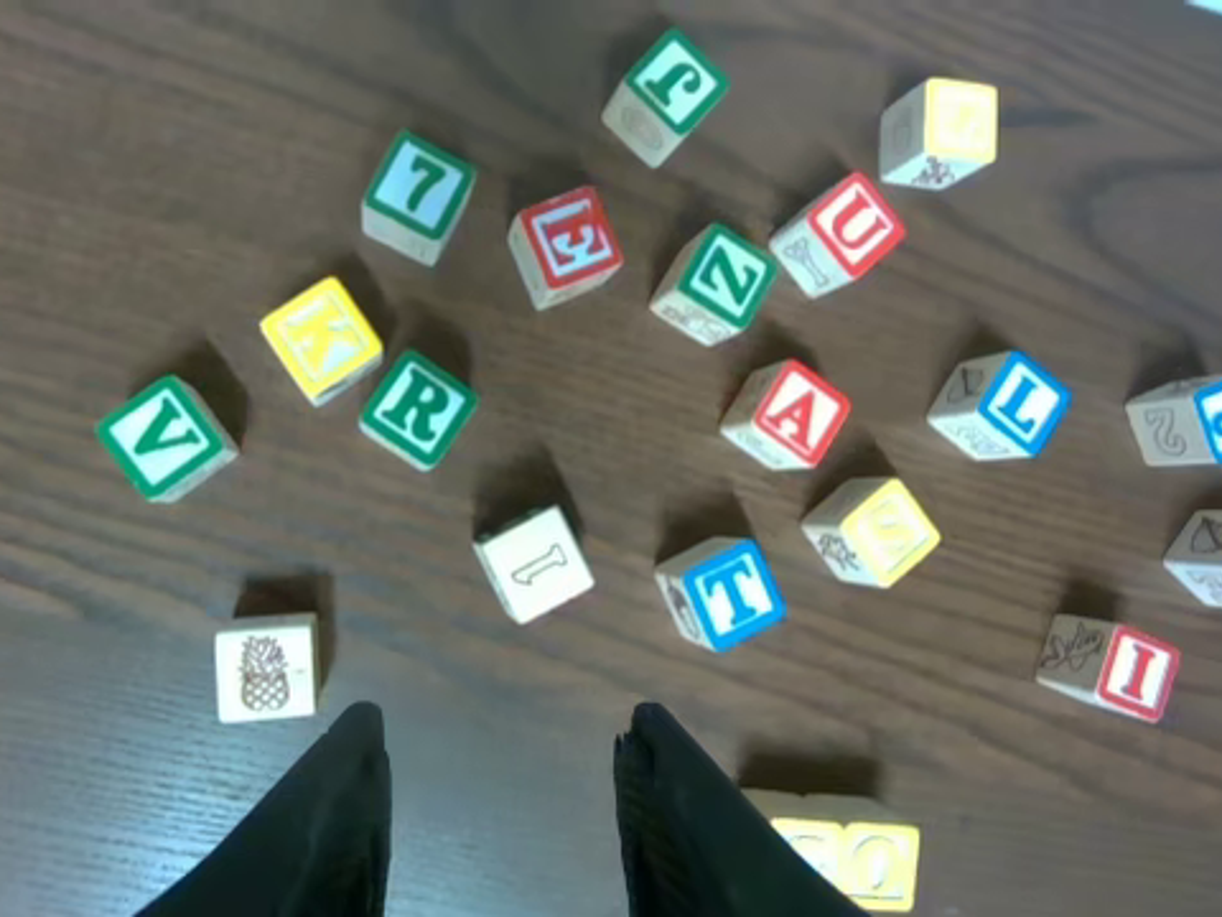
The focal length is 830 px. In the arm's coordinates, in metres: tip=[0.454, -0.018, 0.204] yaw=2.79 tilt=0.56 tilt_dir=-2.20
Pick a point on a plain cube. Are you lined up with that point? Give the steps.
Plain cube: at (533, 561)
Spot straight below the gripper: (394, 599)
Offset right in the picture ≈ 0.044 m
Offset up in the picture ≈ 0.015 m
Picture right, in the arm's axes = (cos(yaw), sin(yaw)) = (cos(2.79), sin(2.79)) = (-0.939, 0.344)
Picture up, in the arm's axes = (-sin(yaw), cos(yaw)) = (-0.344, -0.939)
Move = offset right × picture right + offset up × picture up = 0.044 × (-0.939, 0.344) + 0.015 × (-0.344, -0.939) = (-0.046, 0.001) m
New position = tip + move = (0.454, -0.018) + (-0.046, 0.001) = (0.408, -0.017) m
Length of the move = √((-0.046)² + 0.001²) = 0.046 m
Lined up (within 0.02 m)? 0.046 ≥ 0.02, so no
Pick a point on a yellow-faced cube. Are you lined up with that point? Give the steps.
Yellow-faced cube: at (319, 332)
Spot straight below the gripper: (394, 599)
Offset right in the picture ≈ -0.029 m
Offset up in the picture ≈ 0.090 m
Picture right, in the arm's axes = (cos(yaw), sin(yaw)) = (cos(2.79), sin(2.79)) = (-0.939, 0.344)
Picture up, in the arm's axes = (-sin(yaw), cos(yaw)) = (-0.344, -0.939)
Move = offset right × picture right + offset up × picture up = -0.029 × (-0.939, 0.344) + 0.090 × (-0.344, -0.939) = (-0.004, -0.094) m
New position = tip + move = (0.454, -0.018) + (-0.004, -0.094) = (0.450, -0.112) m
Length of the move = √((-0.004)² + (-0.094)²) = 0.094 m
Lined up (within 0.02 m)? 0.094 ≥ 0.02, so no
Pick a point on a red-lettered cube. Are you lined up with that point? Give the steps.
Red-lettered cube: at (787, 411)
Spot straight below the gripper: (394, 599)
Offset right in the picture ≈ 0.137 m
Offset up in the picture ≈ 0.068 m
Picture right, in the arm's axes = (cos(yaw), sin(yaw)) = (cos(2.79), sin(2.79)) = (-0.939, 0.344)
Picture up, in the arm's axes = (-sin(yaw), cos(yaw)) = (-0.344, -0.939)
Move = offset right × picture right + offset up × picture up = 0.137 × (-0.939, 0.344) + 0.068 × (-0.344, -0.939) = (-0.152, -0.017) m
New position = tip + move = (0.454, -0.018) + (-0.152, -0.017) = (0.302, -0.035) m
Length of the move = √((-0.152)² + (-0.017)²) = 0.153 m
Lined up (within 0.02 m)? 0.153 ≥ 0.02, so no
